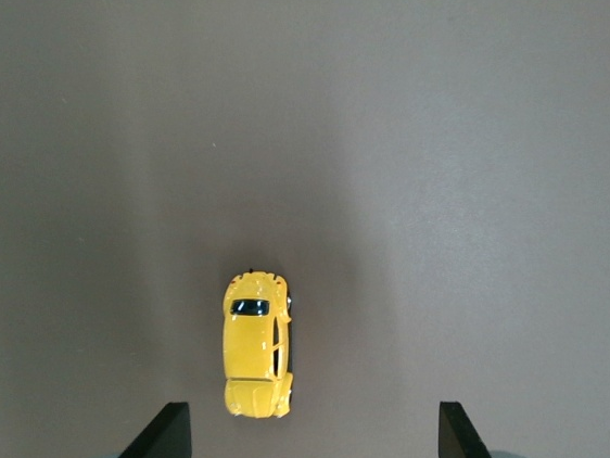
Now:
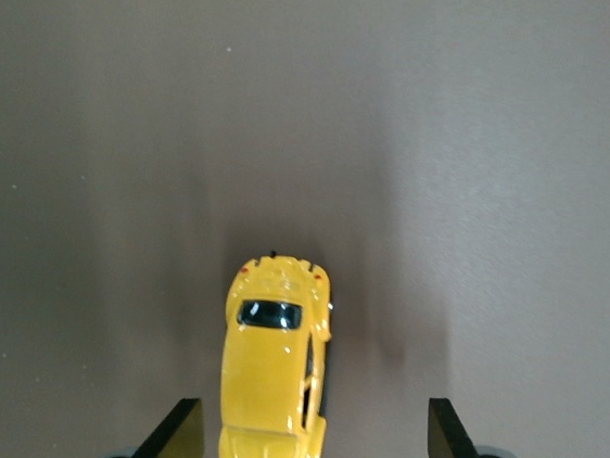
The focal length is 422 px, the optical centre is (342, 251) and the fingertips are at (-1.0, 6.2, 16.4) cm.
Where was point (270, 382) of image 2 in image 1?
[252, 348]
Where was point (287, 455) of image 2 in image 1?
[267, 396]
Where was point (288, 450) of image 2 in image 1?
[268, 392]
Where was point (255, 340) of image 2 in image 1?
[242, 323]
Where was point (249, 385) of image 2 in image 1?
[240, 352]
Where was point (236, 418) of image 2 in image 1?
[234, 373]
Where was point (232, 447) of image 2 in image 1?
[233, 393]
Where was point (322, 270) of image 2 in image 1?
[282, 278]
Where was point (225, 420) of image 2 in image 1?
[228, 376]
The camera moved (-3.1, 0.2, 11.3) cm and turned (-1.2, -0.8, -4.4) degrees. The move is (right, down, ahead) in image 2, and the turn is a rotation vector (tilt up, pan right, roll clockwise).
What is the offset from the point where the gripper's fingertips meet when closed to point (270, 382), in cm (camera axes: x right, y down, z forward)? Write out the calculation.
Same point in image 1: (252, 348)
Lens distortion: small
Without the rotation = (252, 348) rotated by (1.2, 0.8, 4.4) degrees = (252, 332)
Parallax in y = 332 − 382 = -50 px
Pixels from centre = 332 − 251 = 81 px
Depth = (focal length × move down − pixels from centre × move ahead) ÷ parallax = (422 × 0.2 − 81 × 11.3) ÷ (-50) = (84.4 − 915.3) ÷ (-50) = -830.9 ÷ (-50) = 16.6 cm
Right of the camera = (x − centre x) × depth ÷ focal length = (270 − 342) × 16.6 ÷ 422 = -2.8 cm
Down from the camera = (y − centre y) × depth ÷ focal length = (382 − 251) × 16.6 ÷ 422 = 5.2 cm
From the fingertips = (right, down, depth) − fingertips = (-2.8, 5.2, 16.6) − (-1.0, 6.2, 16.4) = (-1.8, -1.0, 0.2) cm
If I closed now, would that point be between the fingertips? maybe
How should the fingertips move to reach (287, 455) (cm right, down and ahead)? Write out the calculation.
Same point in image 1: (267, 396)
Lens distortion: small
Without the rotation = (267, 396) rotated by (1.2, 0.8, 4.4) degrees = (263, 380)
Parallax in y = 380 − 455 = -75 px
Pixels from centre = 380 − 251 = 129 px
Depth = (focal length × move down − pixels from centre × move ahead) ÷ parallax = (422 × 0.2 − 129 × 11.3) ÷ (-75) = (84.4 − 1457.7) ÷ (-75) = -1373.3 ÷ (-75) = 18.3 cm
Right of the camera = (x − centre x) × depth ÷ focal length = (287 − 342) × 18.3 ÷ 422 = -2.4 cm
Down from the camera = (y − centre y) × depth ÷ focal length = (455 − 251) × 18.3 ÷ 422 = 8.8 cm
From the fingertips = (right, down, depth) − fingertips = (-2.4, 8.8, 18.3) − (-1.0, 6.2, 16.4) = (-1.4, 2.6, 1.9) cm
If I closed now, would that point be between the fingertips? no
